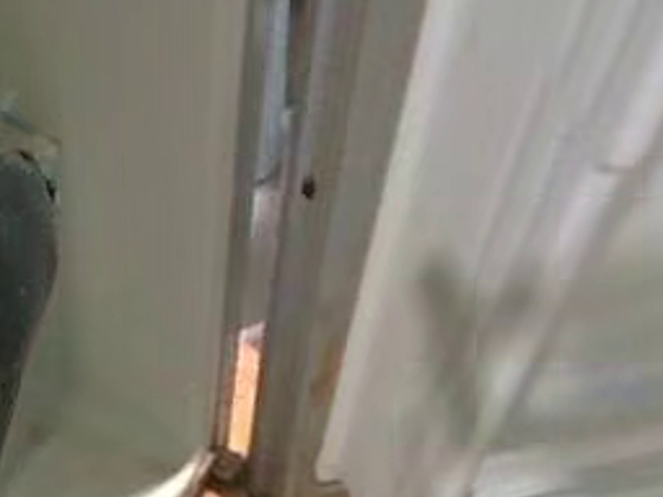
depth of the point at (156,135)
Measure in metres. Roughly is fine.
0.43 m

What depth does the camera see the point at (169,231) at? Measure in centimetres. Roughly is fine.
48 cm

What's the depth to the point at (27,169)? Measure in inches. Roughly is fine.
4 in

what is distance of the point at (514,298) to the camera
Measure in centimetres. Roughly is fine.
36 cm

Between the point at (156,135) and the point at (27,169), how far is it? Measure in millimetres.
340 mm

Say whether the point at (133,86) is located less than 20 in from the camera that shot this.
yes

